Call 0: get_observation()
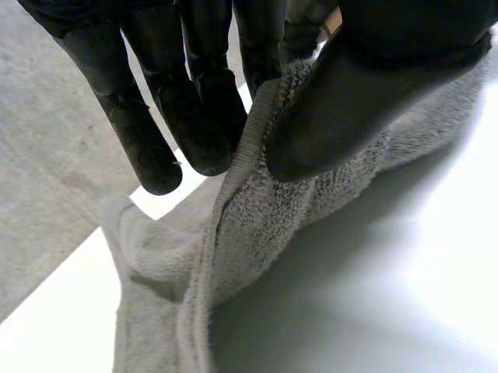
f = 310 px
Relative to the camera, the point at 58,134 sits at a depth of 63 cm.
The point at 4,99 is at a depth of 57 cm.
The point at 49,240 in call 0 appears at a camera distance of 61 cm.
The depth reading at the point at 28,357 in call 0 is 40 cm.
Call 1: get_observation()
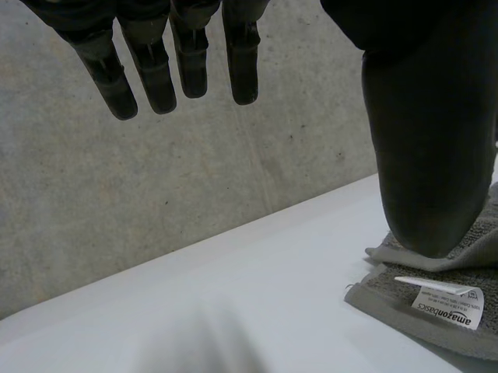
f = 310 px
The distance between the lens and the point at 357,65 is 75 cm.
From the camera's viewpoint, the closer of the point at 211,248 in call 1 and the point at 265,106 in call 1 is the point at 211,248 in call 1.
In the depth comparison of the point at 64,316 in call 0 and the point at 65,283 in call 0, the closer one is the point at 64,316 in call 0.
